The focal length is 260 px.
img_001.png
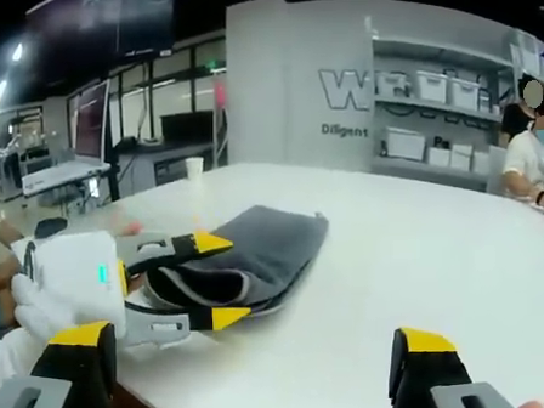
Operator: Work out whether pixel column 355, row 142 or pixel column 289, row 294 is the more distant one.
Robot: pixel column 355, row 142
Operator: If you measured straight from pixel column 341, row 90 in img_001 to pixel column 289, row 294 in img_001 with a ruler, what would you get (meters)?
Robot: 2.749 metres
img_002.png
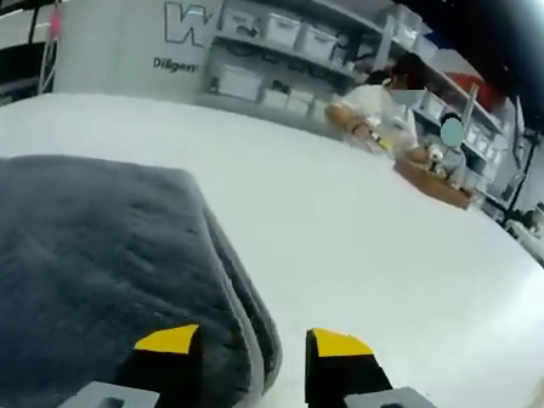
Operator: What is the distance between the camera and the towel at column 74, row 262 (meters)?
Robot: 0.151 metres
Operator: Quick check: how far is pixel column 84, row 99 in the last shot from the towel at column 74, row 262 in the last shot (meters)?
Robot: 0.895 metres
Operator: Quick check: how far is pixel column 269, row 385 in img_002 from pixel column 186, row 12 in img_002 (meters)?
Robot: 2.884 metres
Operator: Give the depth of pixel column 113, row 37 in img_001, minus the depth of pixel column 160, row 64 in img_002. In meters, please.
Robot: -1.690 metres
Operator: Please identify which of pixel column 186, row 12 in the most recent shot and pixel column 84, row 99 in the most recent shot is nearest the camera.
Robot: pixel column 84, row 99 in the most recent shot
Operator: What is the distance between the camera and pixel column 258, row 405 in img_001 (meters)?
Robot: 0.167 metres
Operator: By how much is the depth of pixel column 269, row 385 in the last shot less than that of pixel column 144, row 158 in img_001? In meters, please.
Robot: 2.040 metres
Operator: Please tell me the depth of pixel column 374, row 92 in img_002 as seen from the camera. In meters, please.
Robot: 1.291 metres
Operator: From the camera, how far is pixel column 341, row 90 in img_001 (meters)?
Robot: 2.578 metres
